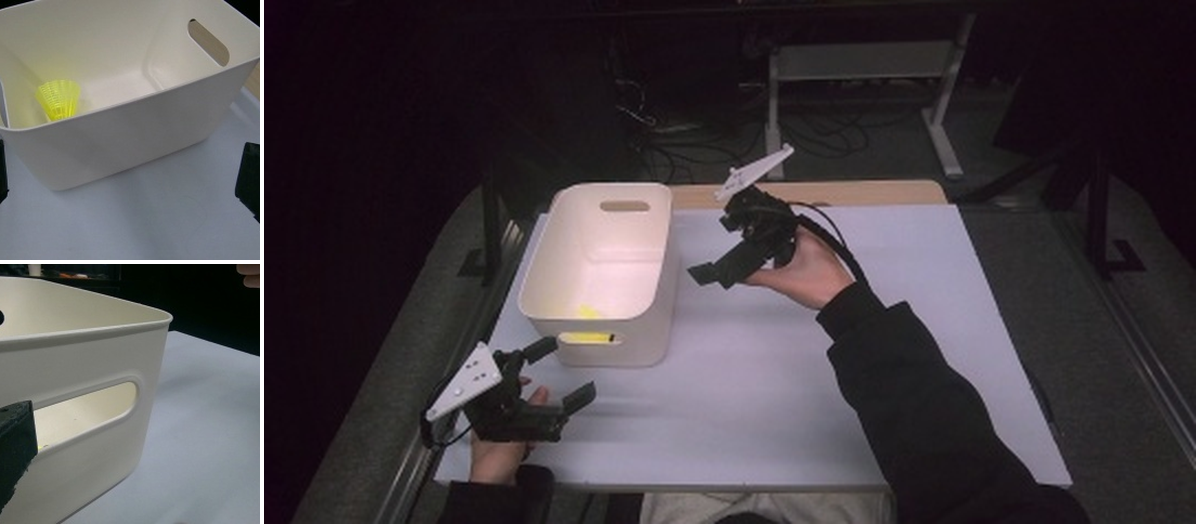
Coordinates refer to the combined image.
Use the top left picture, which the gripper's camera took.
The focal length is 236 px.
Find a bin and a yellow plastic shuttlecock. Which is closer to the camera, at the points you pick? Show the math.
Bin: pixel (128, 125), depth ≈ 20.4 cm
Yellow plastic shuttlecock: pixel (58, 99), depth ≈ 31.9 cm
Comparison: 20.4 < 31.9
Closer to the camera: bin
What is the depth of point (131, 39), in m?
0.36
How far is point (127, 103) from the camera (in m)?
0.18
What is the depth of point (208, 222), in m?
0.26
